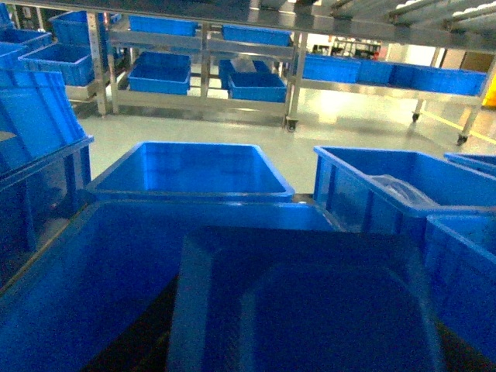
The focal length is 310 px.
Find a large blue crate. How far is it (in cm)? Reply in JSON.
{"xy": [159, 170], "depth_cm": 85.7}
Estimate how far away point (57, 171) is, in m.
0.653
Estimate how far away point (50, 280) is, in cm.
28.0
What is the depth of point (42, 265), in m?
0.278
